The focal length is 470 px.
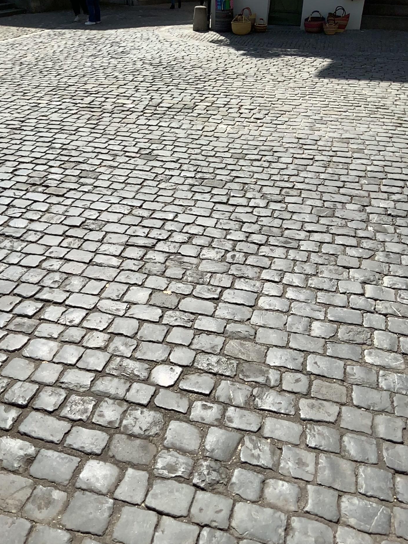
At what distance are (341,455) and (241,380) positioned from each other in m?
0.50

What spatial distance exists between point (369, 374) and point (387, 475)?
0.48m

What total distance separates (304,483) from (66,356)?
3.78ft

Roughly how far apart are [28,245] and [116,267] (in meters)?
0.64

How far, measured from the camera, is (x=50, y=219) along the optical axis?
320 cm

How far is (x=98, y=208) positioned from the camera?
131 inches

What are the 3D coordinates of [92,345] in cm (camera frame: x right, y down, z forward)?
(-52, 35, 218)

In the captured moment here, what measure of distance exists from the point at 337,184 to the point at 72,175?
2.14m

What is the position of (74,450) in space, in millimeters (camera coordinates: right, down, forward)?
(-480, 663, 1730)

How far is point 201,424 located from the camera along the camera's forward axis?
1.84 meters

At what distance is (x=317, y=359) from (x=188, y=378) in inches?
23.5

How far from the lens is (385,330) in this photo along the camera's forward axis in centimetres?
228

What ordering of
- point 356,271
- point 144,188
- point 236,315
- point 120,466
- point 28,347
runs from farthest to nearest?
point 144,188
point 356,271
point 236,315
point 28,347
point 120,466

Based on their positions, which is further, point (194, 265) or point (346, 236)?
point (346, 236)

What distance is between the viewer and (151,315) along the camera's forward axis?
93.2 inches

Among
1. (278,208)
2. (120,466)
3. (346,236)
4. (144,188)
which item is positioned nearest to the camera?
(120,466)

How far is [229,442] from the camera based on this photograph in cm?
177

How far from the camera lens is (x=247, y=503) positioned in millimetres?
1579

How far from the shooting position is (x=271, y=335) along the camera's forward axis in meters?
2.25

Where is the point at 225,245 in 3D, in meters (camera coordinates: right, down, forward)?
(0.14, -0.17, 2.92)

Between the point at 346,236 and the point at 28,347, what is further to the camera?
the point at 346,236

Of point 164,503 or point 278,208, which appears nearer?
point 164,503

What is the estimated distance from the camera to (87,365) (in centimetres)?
208
